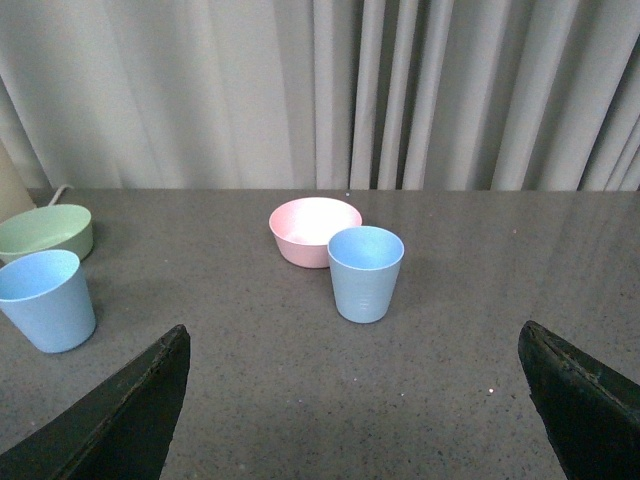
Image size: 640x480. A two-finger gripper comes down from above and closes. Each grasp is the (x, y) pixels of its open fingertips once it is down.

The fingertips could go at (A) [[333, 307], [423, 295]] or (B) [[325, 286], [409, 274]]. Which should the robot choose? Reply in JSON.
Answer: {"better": "B", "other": "slips"}

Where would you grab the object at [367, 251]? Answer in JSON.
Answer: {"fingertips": [[321, 265], [407, 271]]}

